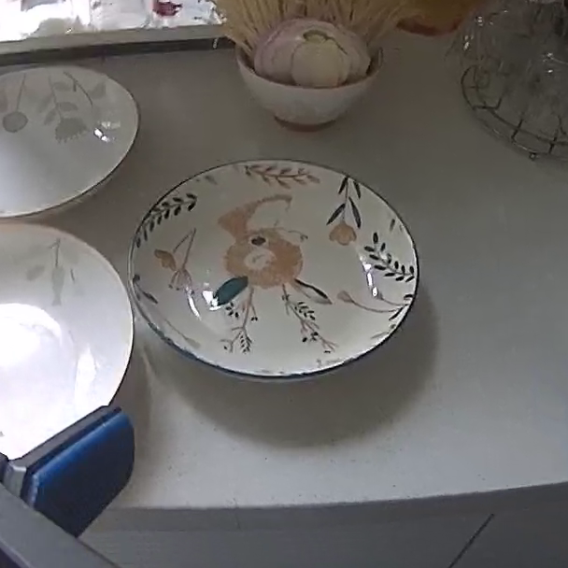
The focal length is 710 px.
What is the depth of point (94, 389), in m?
0.381
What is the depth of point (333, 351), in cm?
42.7
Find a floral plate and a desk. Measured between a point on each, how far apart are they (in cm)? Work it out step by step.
Floral plate: at (275, 268), depth ≈ 46.7 cm
Desk: at (500, 357), depth ≈ 45.1 cm
Offset across the image ≈ 15.9 cm
Depth offset = 46.7 - 45.1 = 1.6 cm
Distance = √(offset across the image² + depth offset²) = √(15.9² + 1.6²) = 16.0 cm
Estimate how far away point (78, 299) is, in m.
0.423
